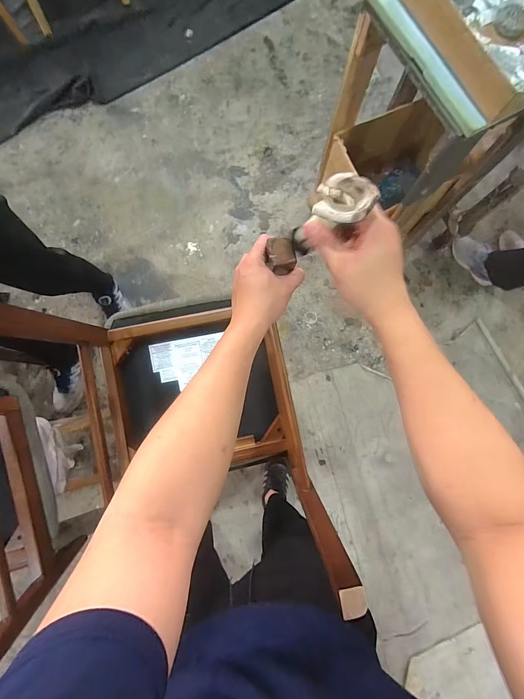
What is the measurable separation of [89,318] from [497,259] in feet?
5.98

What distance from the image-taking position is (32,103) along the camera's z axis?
163.9cm

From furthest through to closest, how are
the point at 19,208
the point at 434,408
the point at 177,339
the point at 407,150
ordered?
1. the point at 19,208
2. the point at 407,150
3. the point at 177,339
4. the point at 434,408

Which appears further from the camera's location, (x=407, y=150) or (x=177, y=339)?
(x=407, y=150)

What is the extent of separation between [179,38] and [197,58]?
0.564ft

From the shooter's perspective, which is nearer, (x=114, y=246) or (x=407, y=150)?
(x=407, y=150)

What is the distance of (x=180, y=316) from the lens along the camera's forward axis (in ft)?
2.79

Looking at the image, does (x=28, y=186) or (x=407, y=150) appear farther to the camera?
(x=28, y=186)

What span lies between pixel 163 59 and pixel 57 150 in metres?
0.71

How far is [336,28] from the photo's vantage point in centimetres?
167.0

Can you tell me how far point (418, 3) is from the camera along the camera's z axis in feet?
2.13

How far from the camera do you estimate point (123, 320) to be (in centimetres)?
83.6

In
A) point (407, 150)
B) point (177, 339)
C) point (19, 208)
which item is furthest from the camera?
point (19, 208)

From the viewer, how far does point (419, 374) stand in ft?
1.15

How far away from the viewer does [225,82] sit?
1.62 m

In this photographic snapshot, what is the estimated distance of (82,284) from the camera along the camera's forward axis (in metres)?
1.14

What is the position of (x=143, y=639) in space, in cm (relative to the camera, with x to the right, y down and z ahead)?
(-7.4, 18.3, 20.5)

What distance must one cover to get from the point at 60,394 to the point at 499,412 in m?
1.93

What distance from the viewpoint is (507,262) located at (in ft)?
4.49

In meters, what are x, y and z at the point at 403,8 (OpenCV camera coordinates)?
(0.292, -0.703, 0.673)

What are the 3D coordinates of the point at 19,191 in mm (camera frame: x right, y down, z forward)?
(-1139, -744, 1534)

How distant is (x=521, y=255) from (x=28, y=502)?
6.032 feet

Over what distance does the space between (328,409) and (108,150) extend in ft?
5.32
